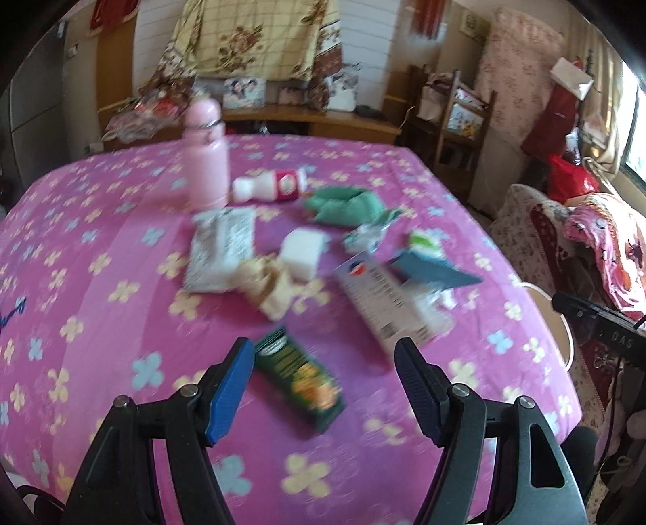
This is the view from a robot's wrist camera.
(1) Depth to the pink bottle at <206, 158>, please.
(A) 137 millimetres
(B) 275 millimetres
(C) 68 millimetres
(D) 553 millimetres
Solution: B
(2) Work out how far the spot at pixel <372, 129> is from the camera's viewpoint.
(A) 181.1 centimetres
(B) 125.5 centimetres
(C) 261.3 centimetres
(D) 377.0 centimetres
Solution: B
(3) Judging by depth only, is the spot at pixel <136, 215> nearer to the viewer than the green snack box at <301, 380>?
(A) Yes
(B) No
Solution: B
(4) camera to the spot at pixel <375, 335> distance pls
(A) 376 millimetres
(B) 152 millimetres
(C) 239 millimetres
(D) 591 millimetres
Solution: C
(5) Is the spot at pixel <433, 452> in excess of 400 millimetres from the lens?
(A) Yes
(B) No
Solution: B
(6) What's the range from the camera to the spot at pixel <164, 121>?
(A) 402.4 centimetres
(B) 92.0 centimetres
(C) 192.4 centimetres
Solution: B
